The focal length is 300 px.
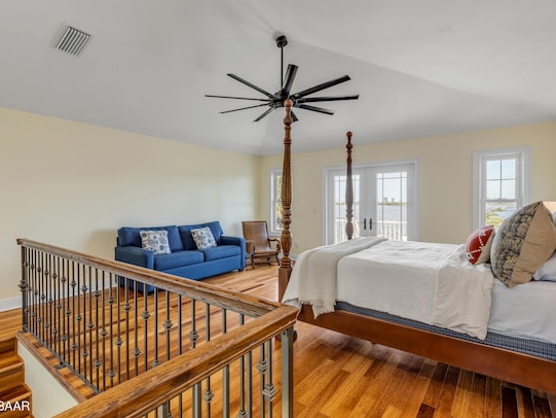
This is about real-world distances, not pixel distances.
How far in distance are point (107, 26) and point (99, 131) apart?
6.04 feet

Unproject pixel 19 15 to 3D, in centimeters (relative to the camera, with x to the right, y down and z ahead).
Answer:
(-229, -170, 262)

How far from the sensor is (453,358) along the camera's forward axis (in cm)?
204

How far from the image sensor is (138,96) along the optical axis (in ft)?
13.0

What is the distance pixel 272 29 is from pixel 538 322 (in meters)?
3.32

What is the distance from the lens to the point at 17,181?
3.61 m

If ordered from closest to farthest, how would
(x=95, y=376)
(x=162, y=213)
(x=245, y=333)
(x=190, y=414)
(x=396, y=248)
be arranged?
(x=245, y=333)
(x=190, y=414)
(x=95, y=376)
(x=396, y=248)
(x=162, y=213)

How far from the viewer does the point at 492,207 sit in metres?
4.44

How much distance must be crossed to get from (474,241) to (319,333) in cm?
160

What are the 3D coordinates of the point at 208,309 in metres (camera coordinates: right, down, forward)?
(-0.31, 0.44, 1.33)

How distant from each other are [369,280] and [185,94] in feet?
11.4

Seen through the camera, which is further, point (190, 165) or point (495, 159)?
point (190, 165)

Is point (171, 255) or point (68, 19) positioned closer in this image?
point (68, 19)

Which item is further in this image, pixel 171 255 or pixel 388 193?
pixel 388 193

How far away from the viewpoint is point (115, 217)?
453 cm

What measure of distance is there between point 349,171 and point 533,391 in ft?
8.87

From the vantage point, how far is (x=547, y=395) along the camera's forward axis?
202cm

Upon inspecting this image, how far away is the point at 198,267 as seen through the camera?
459 cm

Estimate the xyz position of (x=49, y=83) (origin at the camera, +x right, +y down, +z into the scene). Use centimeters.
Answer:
(-261, -143, 339)

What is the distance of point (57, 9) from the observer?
2622 mm

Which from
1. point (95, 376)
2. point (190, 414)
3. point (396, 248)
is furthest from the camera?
point (396, 248)

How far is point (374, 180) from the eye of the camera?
5.51 metres

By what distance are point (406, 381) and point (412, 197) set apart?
354cm
